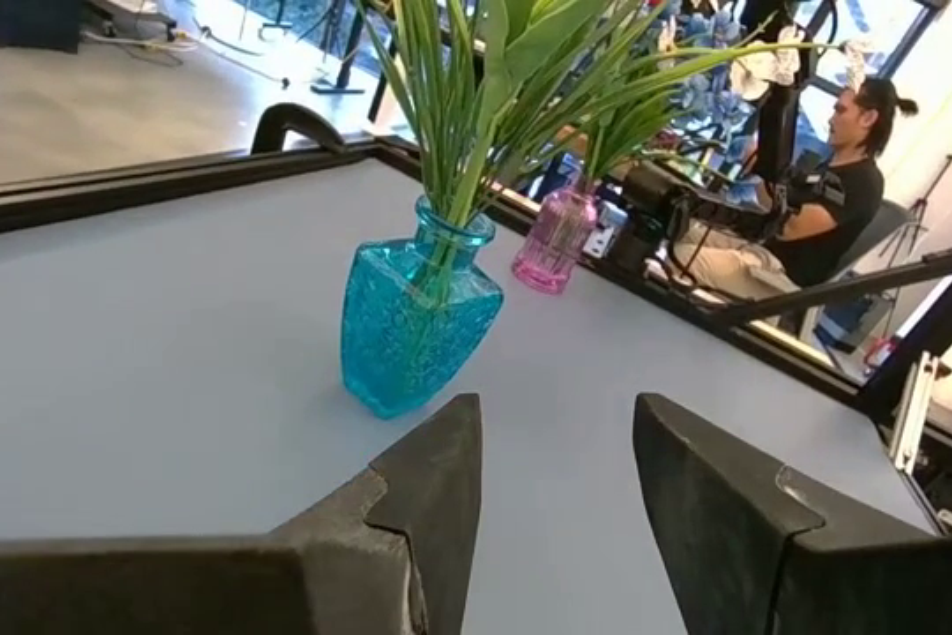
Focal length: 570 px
- What's the physical length of the pink vase at pixel (545, 258), in cm? Just the number.
= 11.0
- Planning a pinch grasp on the pink vase at pixel (545, 258): how wide is it, in cm? Just the number.
= 5.5
- What's the distance from my viewpoint to the pink vase at pixel (545, 258), in cm? Just the number.
= 58.7
